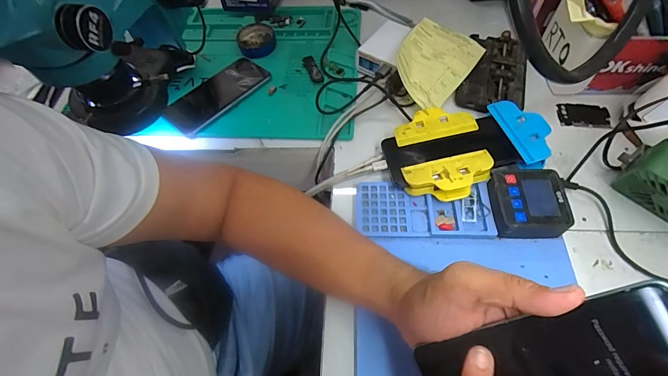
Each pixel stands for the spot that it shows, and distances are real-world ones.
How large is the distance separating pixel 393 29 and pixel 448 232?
12.54 inches

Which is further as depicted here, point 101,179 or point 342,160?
point 342,160

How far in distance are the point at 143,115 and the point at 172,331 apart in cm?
24.6

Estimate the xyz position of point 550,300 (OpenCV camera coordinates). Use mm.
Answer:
(124, 65, 191)

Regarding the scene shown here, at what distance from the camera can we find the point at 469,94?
464mm

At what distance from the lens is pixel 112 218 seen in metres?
0.26

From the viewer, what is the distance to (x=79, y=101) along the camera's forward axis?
34.7 centimetres

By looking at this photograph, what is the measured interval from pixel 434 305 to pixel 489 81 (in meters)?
0.37

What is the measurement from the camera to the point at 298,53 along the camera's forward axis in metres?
0.56

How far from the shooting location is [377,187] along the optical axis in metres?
0.40

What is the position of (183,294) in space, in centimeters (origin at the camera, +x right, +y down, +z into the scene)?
(-20.5, 14.5, 45.2)

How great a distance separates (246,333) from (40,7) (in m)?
0.44

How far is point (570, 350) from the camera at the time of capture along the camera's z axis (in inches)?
9.20

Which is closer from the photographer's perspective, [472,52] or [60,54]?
[60,54]

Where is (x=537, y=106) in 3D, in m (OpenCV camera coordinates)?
(0.283, -0.113, 0.461)

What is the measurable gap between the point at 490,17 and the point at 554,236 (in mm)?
436

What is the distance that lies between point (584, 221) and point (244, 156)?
0.43 metres

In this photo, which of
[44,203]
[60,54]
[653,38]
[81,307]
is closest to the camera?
[44,203]

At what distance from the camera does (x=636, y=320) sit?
0.22 meters

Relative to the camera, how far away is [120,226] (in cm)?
26.9

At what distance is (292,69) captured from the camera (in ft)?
1.75

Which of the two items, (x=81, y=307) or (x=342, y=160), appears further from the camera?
(x=342, y=160)

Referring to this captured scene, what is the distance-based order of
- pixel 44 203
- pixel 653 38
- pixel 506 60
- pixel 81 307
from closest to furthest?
pixel 44 203, pixel 81 307, pixel 653 38, pixel 506 60
